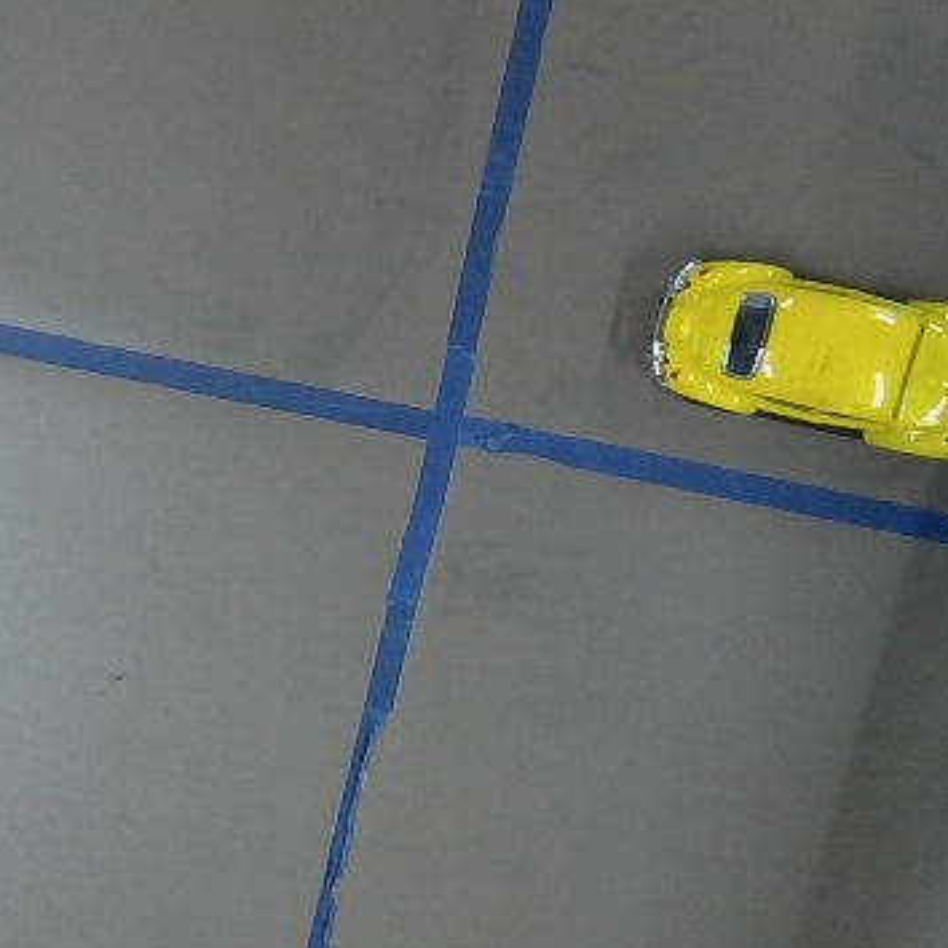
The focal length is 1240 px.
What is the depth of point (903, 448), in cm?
40.0
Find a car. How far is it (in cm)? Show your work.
Pixel: (898, 373)
Endpoints: (815, 423), (844, 287)
Apparent size = √((844 − 815)² + (423 − 287)²) = 139 px
True size ≈ 4.2 cm
Depth = focal length × true size / apparent size = 1240 × 4.2 / 139 = 37.5 cm
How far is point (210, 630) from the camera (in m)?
0.440
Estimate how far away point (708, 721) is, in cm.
44.1
